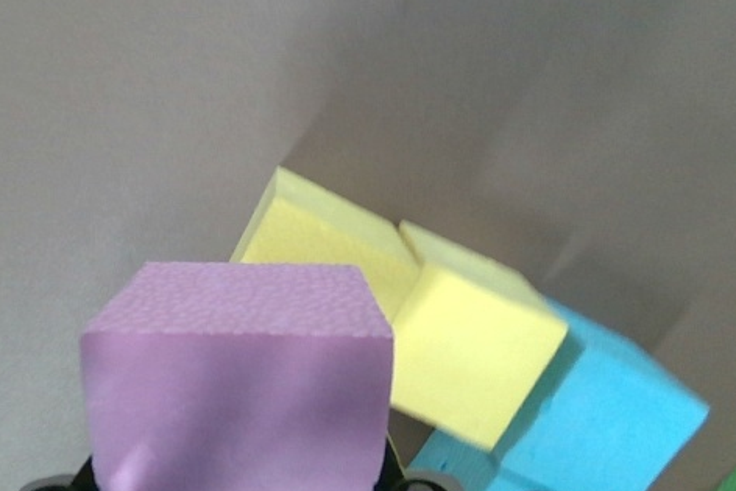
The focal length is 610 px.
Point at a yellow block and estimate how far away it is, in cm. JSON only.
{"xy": [477, 335], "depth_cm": 22.2}
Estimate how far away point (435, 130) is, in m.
0.266
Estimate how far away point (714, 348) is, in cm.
29.1
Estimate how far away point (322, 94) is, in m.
0.263
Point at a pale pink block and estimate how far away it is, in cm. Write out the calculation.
Pixel: (239, 376)
Edge pixels: (89, 424), (385, 424)
Apparent size = 385 - 89 = 296 px
Real size ≈ 5.8 cm
Depth = focal length × real size / apparent size = 610 × 5.8 / 296 = 12.0 cm
